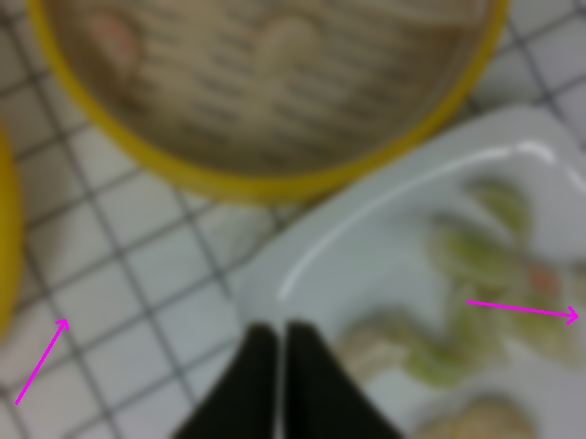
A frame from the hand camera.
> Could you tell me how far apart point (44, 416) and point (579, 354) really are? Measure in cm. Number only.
31.4
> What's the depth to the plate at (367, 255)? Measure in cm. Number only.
34.2
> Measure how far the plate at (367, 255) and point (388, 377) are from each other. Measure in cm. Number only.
7.4
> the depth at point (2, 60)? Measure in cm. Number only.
33.7
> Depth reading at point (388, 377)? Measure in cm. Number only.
33.8
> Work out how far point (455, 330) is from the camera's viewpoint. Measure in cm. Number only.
32.8
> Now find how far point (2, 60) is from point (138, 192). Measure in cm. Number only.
11.4
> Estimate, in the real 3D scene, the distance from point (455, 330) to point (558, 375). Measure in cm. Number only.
7.2
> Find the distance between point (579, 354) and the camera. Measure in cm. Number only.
33.0
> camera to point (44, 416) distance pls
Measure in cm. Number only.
32.8
